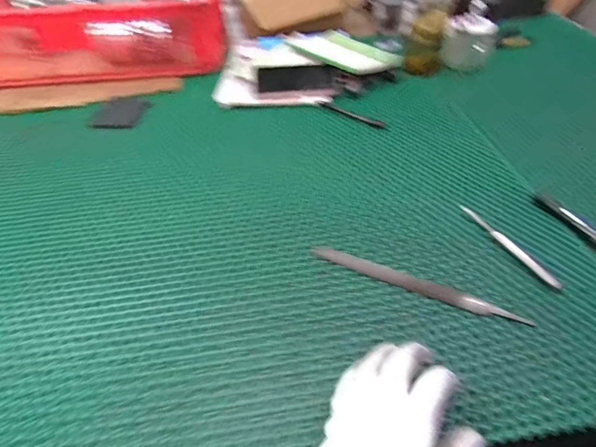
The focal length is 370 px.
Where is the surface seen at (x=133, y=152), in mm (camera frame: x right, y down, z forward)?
(-278, -120, 624)

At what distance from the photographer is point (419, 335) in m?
0.38

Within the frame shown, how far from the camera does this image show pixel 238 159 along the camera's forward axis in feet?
1.95

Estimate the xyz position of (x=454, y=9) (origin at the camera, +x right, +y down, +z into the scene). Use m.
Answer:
(0.305, -0.418, 0.720)

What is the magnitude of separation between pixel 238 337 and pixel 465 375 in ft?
0.74

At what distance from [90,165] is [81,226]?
0.14 meters

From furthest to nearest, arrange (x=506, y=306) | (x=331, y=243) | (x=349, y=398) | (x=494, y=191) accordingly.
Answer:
(x=494, y=191) → (x=331, y=243) → (x=506, y=306) → (x=349, y=398)

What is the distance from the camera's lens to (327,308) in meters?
0.41

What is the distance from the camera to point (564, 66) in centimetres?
87.4

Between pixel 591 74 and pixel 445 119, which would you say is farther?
pixel 591 74

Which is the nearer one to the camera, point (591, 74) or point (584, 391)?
point (584, 391)

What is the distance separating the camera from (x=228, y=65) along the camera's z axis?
782 mm

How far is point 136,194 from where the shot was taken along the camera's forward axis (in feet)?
1.80

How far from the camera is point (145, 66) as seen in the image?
2.631 feet

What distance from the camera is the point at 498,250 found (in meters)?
0.45

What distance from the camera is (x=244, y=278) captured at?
43.7 cm

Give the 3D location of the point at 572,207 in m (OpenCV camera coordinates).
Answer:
(0.615, -0.035, 0.825)

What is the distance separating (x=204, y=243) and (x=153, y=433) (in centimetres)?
22.0

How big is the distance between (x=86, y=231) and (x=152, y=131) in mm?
247

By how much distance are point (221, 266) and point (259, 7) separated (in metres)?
0.96

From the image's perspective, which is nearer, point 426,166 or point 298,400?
point 298,400

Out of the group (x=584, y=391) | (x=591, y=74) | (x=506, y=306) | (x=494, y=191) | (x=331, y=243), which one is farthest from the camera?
(x=591, y=74)

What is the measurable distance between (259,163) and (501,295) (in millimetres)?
381
